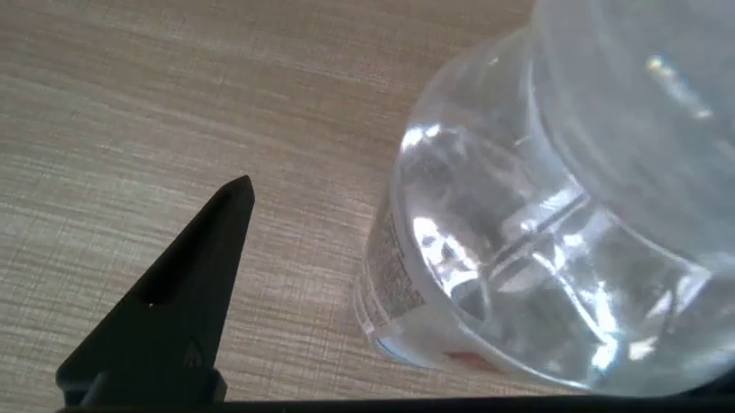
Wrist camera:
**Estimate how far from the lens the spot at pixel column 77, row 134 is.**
0.205 metres.

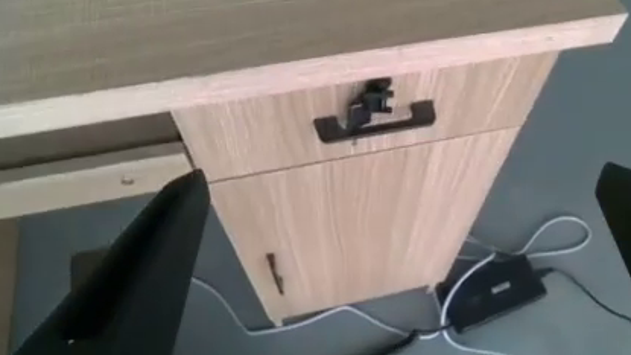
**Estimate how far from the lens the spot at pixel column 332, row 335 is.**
0.978 metres.

